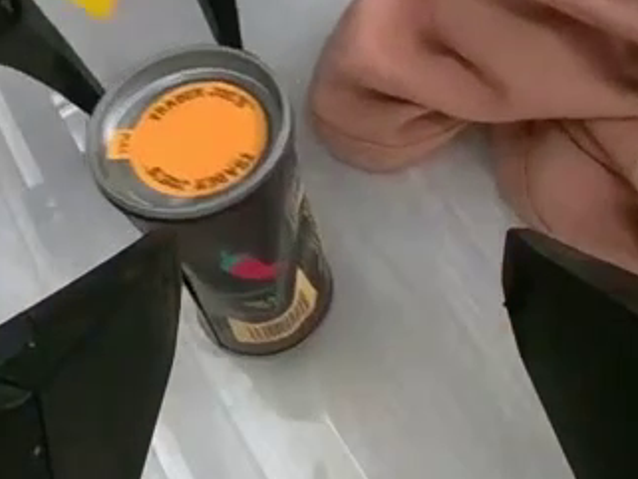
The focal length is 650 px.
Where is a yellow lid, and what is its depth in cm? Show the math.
Pixel: (193, 142)
Edges: (143, 183), (252, 96)
Size in the image = √((252 − 143)² + (183 − 96)²) = 139 px
Actual size ≈ 3.2 cm
Depth = focal length × actual size / size in the image = 650 × 3.2 / 139 = 15.0 cm
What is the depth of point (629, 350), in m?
0.073
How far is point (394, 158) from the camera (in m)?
0.247
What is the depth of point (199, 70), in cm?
15.9
